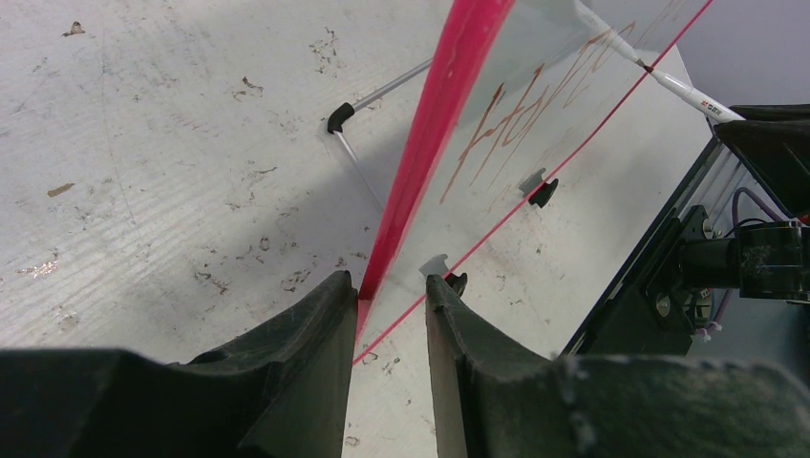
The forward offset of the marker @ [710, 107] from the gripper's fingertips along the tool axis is 6.8 inches.
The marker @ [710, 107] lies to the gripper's right.
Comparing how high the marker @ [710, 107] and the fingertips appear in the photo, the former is higher.
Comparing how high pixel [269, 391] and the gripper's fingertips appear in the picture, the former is lower.
